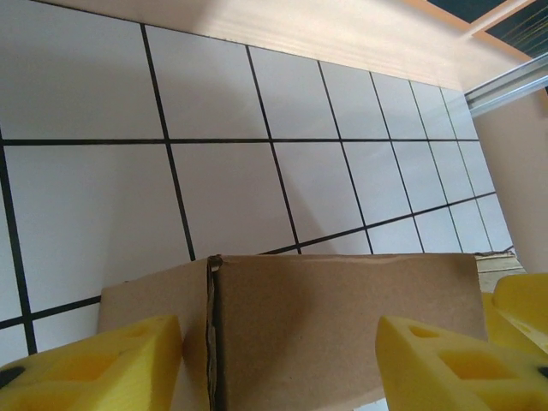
How far off is the cardboard near 294,318 from the hand's fingertips?
Answer: 0.7 cm
